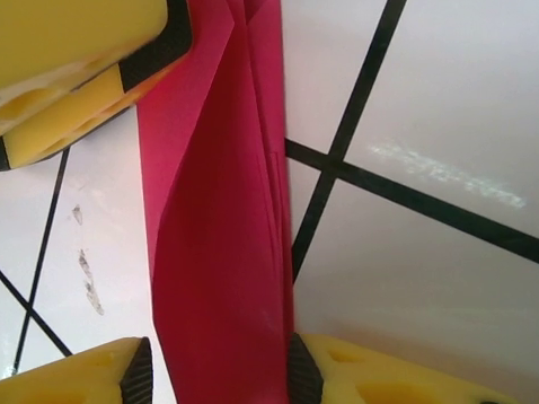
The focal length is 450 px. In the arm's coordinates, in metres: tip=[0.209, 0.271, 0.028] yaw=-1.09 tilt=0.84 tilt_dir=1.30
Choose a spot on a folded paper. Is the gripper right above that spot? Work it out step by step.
Folded paper: at (222, 258)
Spot straight below the gripper: (259, 344)
Offset right in the picture ~ -0.009 m
Offset up in the picture ~ 0.020 m
Picture right, in the arm's axes = (cos(yaw), sin(yaw)) = (cos(-1.09), sin(-1.09)) = (0.462, -0.887)
Picture up, in the arm's axes = (-sin(yaw), cos(yaw)) = (0.887, 0.462)
Move = offset right * picture right + offset up * picture up = -0.009 * (0.462, -0.887) + 0.020 * (0.887, 0.462) = (0.014, 0.017) m
Target = tip + move = (0.209, 0.271) + (0.014, 0.017) = (0.223, 0.288) m
Length of the move = sqrt(0.014**2 + 0.017**2) = 0.022 m
Lined up (within 0.02 m)? 0.022 >= 0.02, so no
